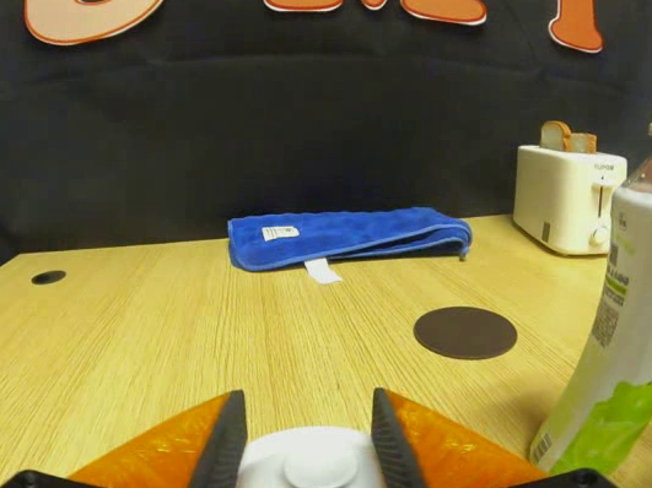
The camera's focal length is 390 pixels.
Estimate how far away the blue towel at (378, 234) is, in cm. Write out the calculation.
Real size ≈ 35.8 cm
Edge pixels: (229, 245), (469, 228)
Apparent size = √((469 − 229)² + (245 − 228)²) = 241 px
Depth = focal length × real size / apparent size = 390 × 35.8 / 241 = 57.9 cm
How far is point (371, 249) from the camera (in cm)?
55.4
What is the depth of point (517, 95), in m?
0.558
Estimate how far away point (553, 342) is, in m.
0.293
